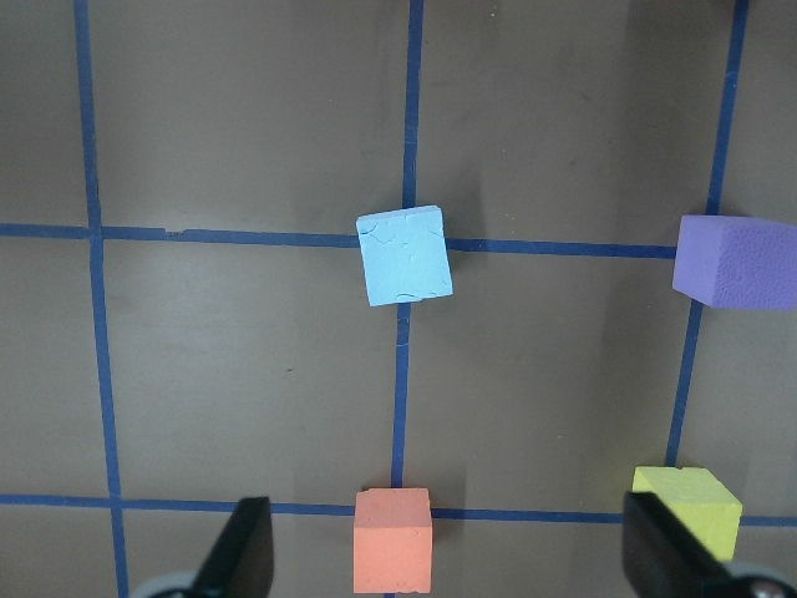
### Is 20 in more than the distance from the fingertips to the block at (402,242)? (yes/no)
Yes

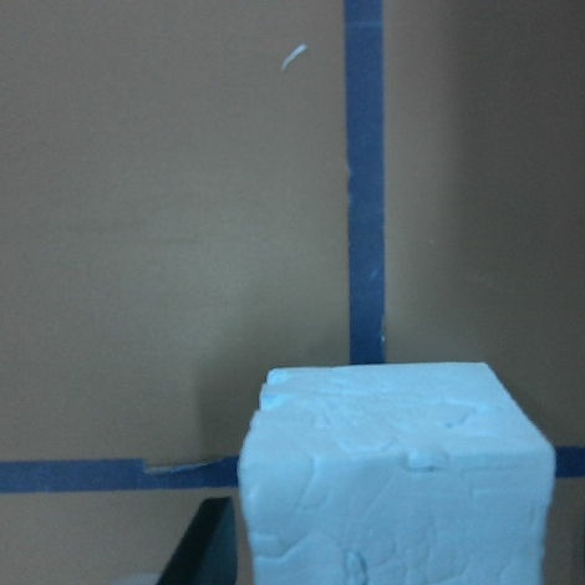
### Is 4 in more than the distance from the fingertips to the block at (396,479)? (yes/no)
Yes

